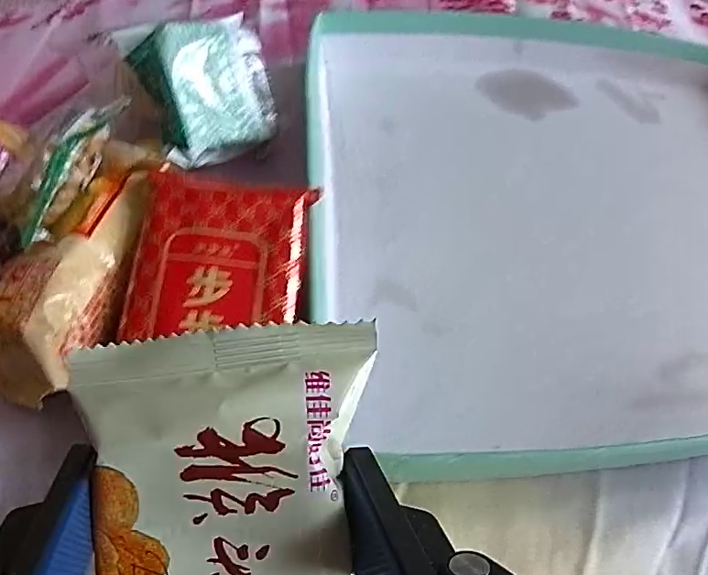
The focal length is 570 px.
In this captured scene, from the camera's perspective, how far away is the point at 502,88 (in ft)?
0.929

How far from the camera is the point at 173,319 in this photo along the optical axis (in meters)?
0.162

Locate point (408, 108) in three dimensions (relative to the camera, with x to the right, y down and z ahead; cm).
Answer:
(3.0, -8.8, 27.0)

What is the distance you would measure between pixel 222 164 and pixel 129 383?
16.3cm

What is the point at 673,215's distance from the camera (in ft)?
0.771

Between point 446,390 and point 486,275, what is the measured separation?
5.1 centimetres

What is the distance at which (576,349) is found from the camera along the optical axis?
0.195 meters

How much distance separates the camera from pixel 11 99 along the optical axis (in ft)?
0.944

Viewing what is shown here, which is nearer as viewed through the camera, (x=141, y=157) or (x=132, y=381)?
(x=132, y=381)

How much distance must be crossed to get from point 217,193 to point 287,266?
0.114 feet

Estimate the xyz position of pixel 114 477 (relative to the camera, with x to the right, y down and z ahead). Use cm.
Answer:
(-4.3, 3.6, 9.3)

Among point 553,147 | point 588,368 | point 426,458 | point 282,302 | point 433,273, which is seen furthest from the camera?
point 553,147

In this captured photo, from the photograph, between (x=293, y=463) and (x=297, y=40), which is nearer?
(x=293, y=463)

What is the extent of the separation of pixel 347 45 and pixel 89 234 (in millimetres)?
182

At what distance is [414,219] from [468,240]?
24mm

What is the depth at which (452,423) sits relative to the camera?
17.9 cm

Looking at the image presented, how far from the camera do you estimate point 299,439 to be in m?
0.100

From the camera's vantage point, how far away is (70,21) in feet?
1.128

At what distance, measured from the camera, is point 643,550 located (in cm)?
15.3

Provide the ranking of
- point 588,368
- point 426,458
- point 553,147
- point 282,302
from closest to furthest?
point 426,458
point 282,302
point 588,368
point 553,147

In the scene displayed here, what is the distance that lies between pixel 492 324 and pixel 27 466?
17.3 cm

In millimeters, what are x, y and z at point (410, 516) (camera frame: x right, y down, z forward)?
(11, 38, 89)

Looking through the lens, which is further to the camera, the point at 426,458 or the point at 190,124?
the point at 190,124
